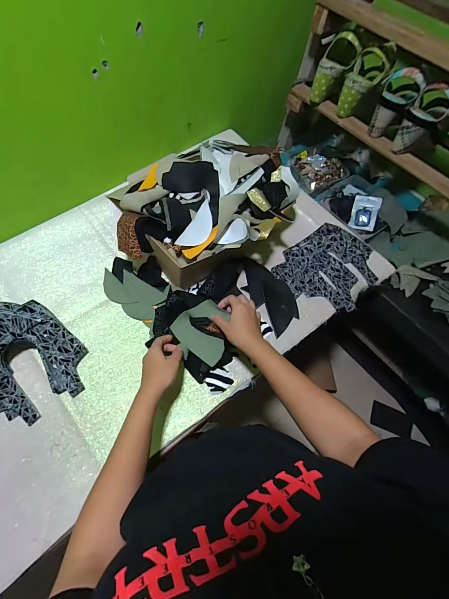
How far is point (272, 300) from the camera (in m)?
0.666
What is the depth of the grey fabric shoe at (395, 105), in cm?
66.9
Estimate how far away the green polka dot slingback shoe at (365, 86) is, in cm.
70.7
